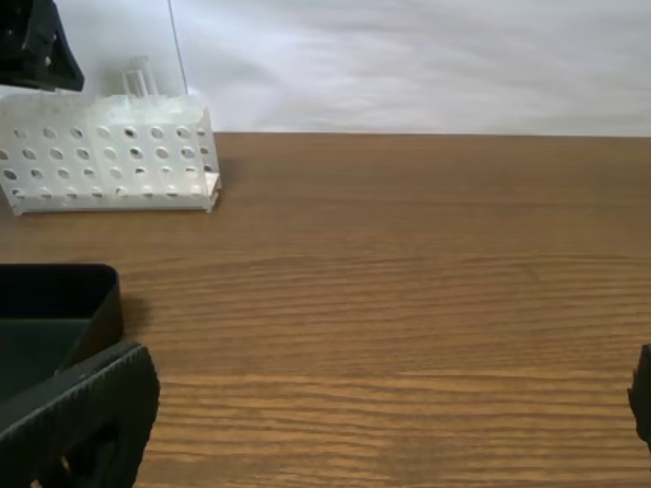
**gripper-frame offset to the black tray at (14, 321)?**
Left: 26.1 cm, down: 14.4 cm and forward: 18.3 cm.

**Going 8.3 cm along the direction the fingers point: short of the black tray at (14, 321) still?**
Yes.

